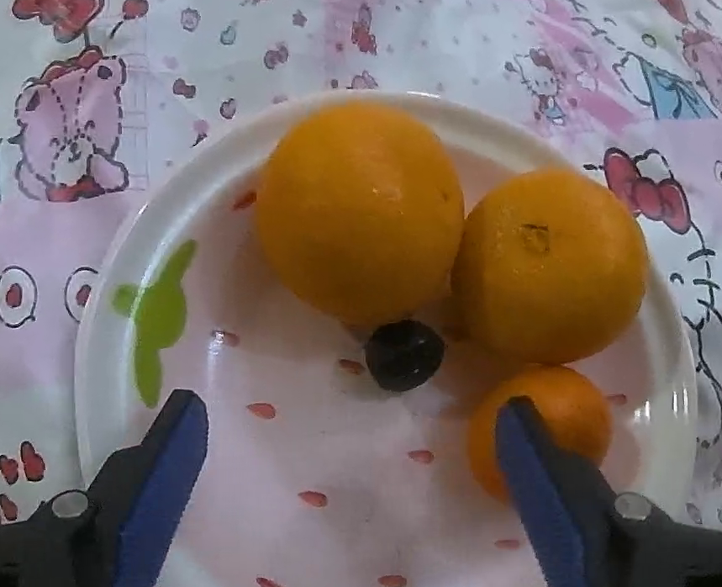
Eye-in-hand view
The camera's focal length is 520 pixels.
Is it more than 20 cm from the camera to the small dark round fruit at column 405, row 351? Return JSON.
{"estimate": false}

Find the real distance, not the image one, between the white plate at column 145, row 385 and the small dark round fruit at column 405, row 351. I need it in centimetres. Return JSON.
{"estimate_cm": 7.5}

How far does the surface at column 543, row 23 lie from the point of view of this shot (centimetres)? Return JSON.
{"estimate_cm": 21.8}

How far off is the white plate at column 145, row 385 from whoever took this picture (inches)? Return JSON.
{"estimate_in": 5.3}

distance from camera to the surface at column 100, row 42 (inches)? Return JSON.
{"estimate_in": 6.3}

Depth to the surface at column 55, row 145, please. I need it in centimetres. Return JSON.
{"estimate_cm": 14.8}

